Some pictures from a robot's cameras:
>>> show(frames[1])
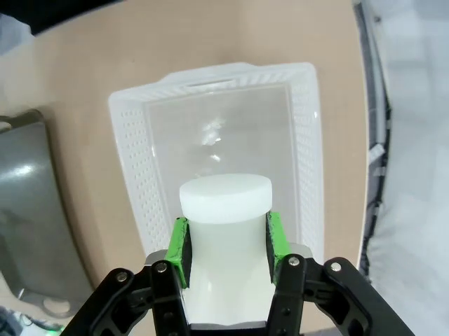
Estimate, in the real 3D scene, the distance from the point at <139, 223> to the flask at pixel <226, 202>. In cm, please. It's about 19.0 cm.
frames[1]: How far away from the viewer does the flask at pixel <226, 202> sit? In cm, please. About 12.2 cm.
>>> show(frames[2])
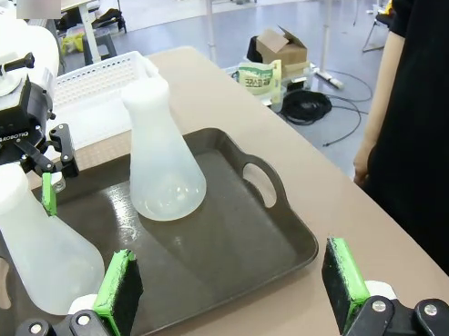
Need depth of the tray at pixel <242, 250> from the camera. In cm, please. About 38.5 cm.
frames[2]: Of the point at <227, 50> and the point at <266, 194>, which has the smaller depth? The point at <266, 194> is nearer the lens.
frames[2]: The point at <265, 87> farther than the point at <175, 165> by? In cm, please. Approximately 165.2 cm.
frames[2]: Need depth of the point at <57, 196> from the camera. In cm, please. The camera is 46.0 cm from the point at <57, 196>.
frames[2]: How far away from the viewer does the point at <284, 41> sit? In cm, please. Roughly 215.8 cm.
